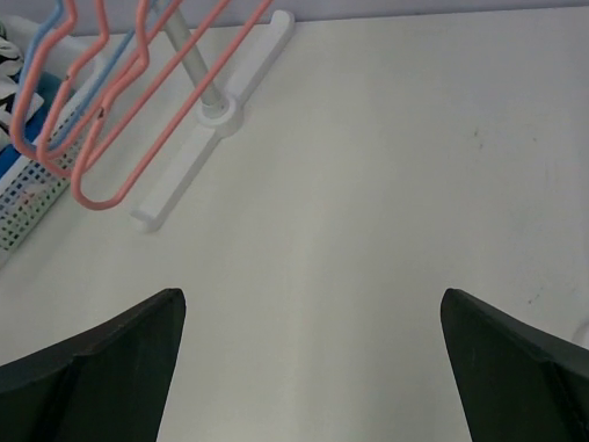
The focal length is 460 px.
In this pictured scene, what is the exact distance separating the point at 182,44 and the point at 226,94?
0.376 feet

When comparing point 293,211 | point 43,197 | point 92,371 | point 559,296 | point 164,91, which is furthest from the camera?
point 164,91

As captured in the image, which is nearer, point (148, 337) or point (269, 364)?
point (148, 337)

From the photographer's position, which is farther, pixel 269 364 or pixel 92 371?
pixel 269 364

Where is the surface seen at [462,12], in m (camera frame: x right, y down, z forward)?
(0.234, -0.290, 0.630)

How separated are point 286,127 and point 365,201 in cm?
15.4

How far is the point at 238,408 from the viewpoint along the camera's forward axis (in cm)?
45.3

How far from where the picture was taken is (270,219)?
544 millimetres

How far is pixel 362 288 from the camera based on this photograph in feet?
1.584

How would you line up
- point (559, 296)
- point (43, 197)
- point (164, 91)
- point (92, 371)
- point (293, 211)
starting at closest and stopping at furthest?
point (92, 371)
point (559, 296)
point (293, 211)
point (43, 197)
point (164, 91)

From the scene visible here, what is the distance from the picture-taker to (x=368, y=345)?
454 mm

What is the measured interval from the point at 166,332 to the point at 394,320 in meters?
0.362

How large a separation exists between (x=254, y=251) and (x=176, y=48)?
238 mm

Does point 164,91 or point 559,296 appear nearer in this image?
point 559,296

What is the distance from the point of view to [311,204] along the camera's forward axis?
54.2 centimetres

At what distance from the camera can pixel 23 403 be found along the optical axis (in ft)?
0.228

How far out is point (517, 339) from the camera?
9.4cm

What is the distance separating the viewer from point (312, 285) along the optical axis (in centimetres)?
49.6

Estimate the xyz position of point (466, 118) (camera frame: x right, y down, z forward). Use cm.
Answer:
(21.1, -12.5, 55.1)

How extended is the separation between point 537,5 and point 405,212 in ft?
1.175

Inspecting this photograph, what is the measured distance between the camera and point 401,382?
0.432m

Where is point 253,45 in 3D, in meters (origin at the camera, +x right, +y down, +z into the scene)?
(-0.057, -0.246, 0.653)

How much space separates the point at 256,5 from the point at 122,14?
0.709 ft
